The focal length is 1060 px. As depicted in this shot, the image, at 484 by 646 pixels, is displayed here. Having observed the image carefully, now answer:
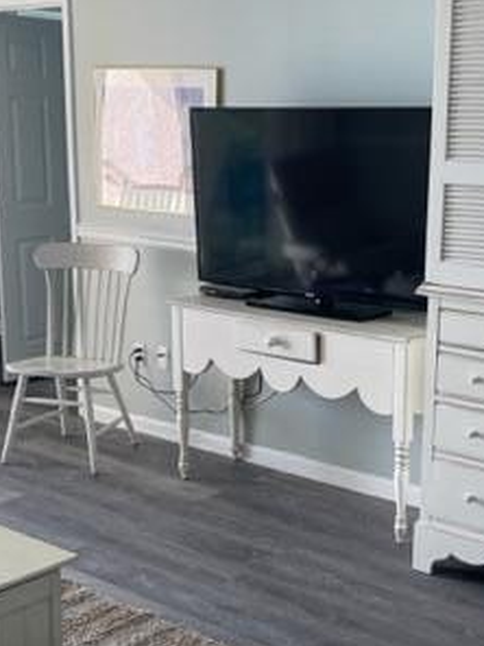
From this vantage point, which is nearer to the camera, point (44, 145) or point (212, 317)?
point (212, 317)

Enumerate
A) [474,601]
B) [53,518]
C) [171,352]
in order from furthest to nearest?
[171,352] → [53,518] → [474,601]

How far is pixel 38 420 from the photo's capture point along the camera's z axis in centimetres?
495

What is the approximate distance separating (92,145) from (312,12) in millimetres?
1451

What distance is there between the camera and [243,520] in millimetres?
4060

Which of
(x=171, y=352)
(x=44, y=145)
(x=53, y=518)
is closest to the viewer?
(x=53, y=518)

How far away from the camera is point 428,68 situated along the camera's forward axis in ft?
12.7

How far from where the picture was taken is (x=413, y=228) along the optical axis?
3769mm

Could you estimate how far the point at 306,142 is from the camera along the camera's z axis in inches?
157

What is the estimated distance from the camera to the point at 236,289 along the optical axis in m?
4.52

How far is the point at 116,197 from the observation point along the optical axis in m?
5.12

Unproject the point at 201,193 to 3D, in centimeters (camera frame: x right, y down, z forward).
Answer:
(-16, -53, 443)

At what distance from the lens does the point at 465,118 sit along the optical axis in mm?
3207

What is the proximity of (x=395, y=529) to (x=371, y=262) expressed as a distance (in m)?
0.99

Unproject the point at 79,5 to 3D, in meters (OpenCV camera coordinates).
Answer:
(-0.75, -1.48, 5.09)

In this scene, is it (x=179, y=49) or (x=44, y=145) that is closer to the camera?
(x=179, y=49)

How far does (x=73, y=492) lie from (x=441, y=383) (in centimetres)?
175

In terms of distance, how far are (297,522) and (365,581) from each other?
1.87 ft

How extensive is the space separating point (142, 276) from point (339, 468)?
1.40m

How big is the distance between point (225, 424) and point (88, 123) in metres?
1.60

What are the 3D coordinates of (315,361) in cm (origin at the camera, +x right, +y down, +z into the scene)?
(27, 14, 391)

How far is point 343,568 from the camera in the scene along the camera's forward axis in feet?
11.9
